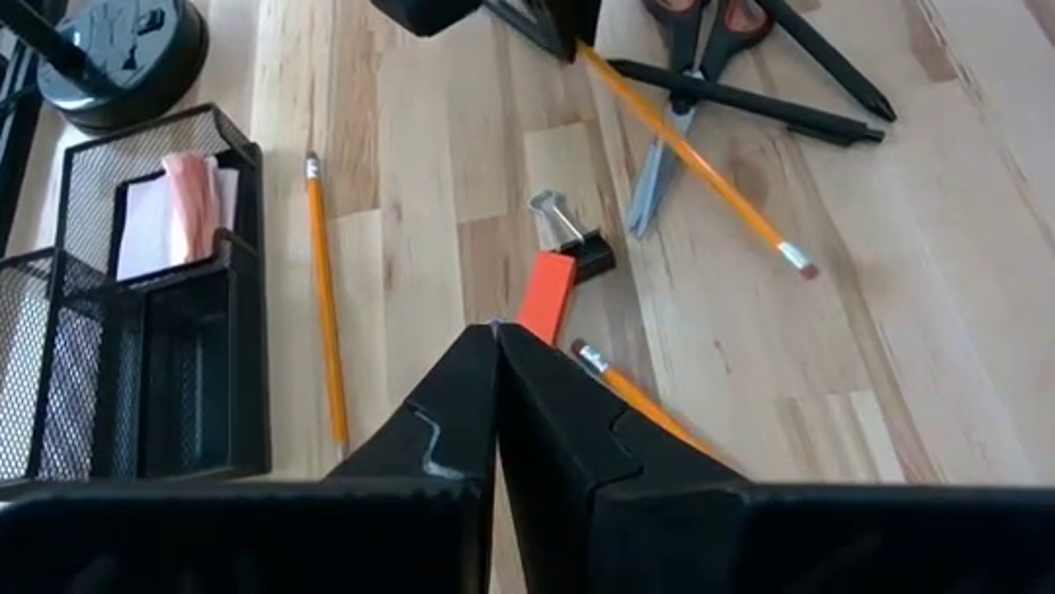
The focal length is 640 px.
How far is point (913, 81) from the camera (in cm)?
32.5
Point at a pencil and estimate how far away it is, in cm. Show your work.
Pixel: (632, 98)
Edges: (579, 49), (813, 276)
Size in the image = √((813 − 579)² + (276 − 49)²) = 326 px
Real size ≈ 17.0 cm
Depth = focal length × real size ÷ size in the image = 640 × 17.0 ÷ 326 = 33.4 cm
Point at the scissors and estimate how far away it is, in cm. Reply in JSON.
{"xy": [741, 20], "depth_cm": 35.8}
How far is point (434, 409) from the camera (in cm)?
7.3
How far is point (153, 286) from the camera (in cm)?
34.0
